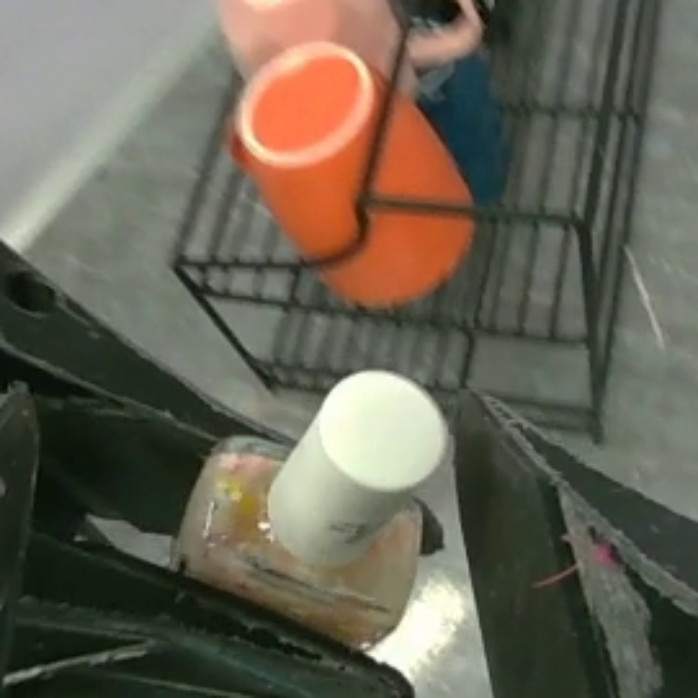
Q: Of the small polish bottle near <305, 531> and the white cap near <379, 441>, which object has the smaller physical size?
A: The white cap.
Q: Toward the orange cup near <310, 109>: does the white cap near <379, 441> go closer to the camera or farther from the camera?
A: Farther.
Q: Toward the orange cup in the image: is the white cap near <379, 441> moved up or down?
A: Up.
Q: If the orange cup near <310, 109> marks the destination, how far should the small polish bottle near <305, 531> travel left/right, up/down and forward/back as the camera sees it? I need it in m. Round it.
A: 0.01 m right; 0.10 m up; 0.26 m forward.
